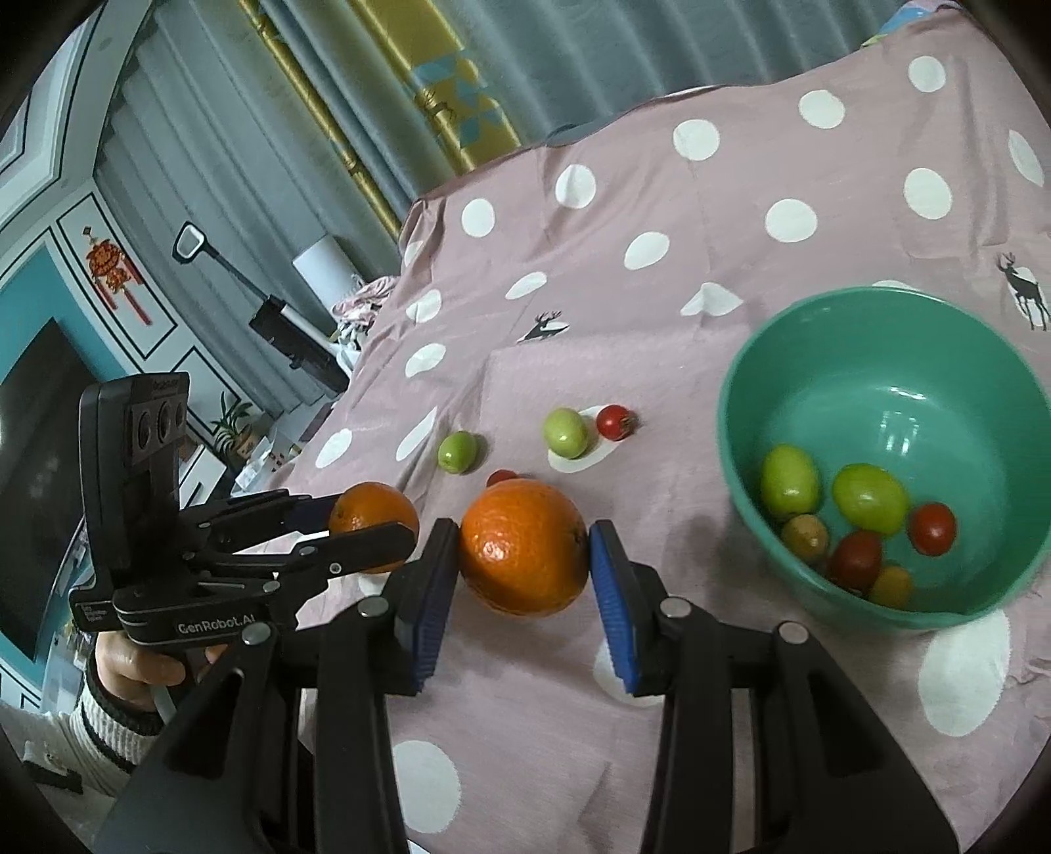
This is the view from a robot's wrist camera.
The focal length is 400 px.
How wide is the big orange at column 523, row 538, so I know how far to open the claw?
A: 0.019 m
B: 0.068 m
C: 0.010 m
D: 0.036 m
D

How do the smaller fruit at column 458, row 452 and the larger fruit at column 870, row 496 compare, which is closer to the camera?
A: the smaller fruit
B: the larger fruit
B

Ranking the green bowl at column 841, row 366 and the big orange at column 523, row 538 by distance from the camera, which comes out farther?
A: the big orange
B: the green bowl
B

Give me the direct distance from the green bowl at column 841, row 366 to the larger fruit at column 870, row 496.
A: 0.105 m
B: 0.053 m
A

